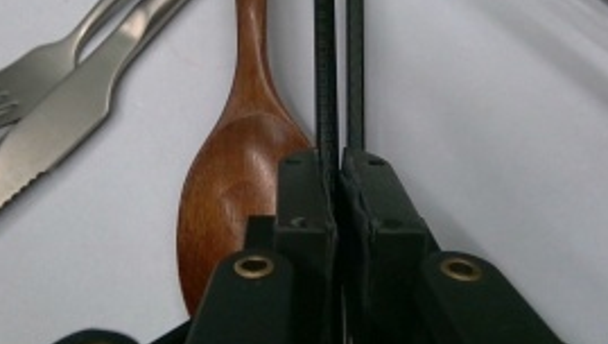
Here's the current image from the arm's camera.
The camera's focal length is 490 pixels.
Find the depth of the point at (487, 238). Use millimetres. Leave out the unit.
131
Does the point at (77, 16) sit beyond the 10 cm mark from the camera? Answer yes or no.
yes
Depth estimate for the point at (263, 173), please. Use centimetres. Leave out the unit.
10.6
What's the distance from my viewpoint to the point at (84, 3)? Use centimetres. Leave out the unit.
17.0
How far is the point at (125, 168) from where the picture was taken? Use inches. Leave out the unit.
5.7
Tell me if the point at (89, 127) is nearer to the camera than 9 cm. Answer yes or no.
no
